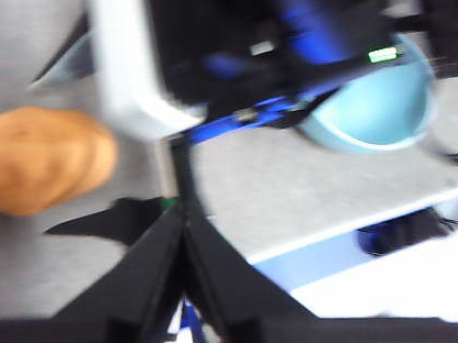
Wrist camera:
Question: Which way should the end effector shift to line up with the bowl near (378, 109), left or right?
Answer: right

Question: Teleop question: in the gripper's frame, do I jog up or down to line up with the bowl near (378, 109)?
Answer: down

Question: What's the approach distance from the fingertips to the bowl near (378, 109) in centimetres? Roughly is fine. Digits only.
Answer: 29

